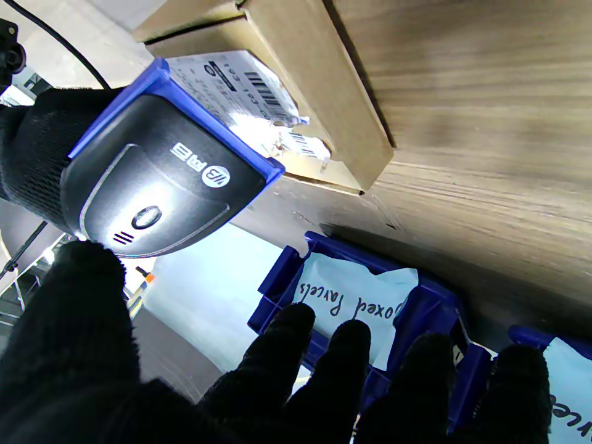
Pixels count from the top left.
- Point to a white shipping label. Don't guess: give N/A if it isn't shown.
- [245, 98]
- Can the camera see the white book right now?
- no
